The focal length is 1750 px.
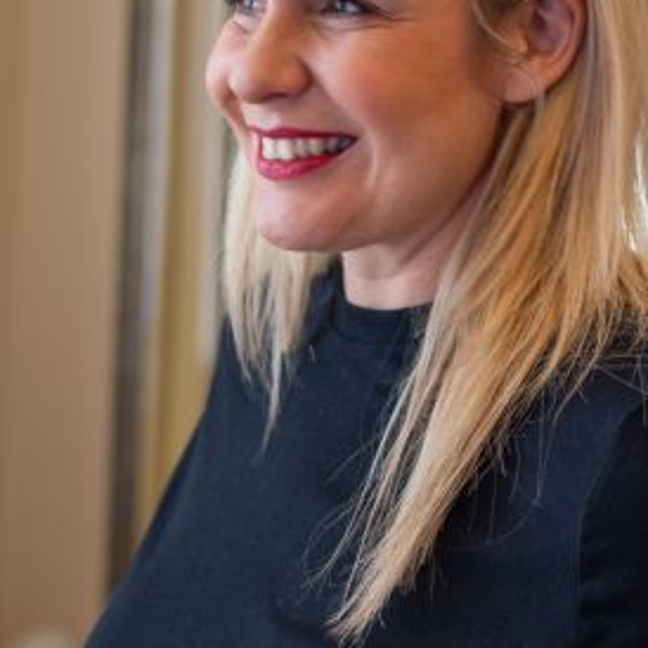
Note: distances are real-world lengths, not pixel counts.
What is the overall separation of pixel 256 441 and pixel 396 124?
0.27 m

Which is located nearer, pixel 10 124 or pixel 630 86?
pixel 630 86

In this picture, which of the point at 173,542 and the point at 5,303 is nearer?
the point at 173,542

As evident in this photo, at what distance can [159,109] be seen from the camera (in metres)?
2.71

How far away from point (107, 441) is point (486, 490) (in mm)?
1908

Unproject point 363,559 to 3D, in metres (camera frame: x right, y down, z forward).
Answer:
(0.02, 0.13, 1.00)

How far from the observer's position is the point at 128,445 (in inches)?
110

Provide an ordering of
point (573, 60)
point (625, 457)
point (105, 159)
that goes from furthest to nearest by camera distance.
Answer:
point (105, 159)
point (573, 60)
point (625, 457)

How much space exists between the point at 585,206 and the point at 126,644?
1.33ft

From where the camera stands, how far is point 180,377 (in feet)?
9.18

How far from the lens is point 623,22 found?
3.36ft

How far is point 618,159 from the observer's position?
1028 mm

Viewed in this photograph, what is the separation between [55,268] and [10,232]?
0.29ft

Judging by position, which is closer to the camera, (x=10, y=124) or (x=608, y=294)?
(x=608, y=294)

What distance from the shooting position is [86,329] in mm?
2812

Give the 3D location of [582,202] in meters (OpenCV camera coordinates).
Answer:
(0.15, -0.07, 1.03)

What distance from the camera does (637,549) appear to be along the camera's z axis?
86 cm

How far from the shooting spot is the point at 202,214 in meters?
2.74

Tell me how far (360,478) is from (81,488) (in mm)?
1841

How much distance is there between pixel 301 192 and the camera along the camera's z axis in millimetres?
1056

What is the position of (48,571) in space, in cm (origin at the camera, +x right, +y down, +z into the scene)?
(-45, 40, 289)

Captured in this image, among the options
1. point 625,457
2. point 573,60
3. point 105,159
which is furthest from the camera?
point 105,159

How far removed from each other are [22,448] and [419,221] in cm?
191
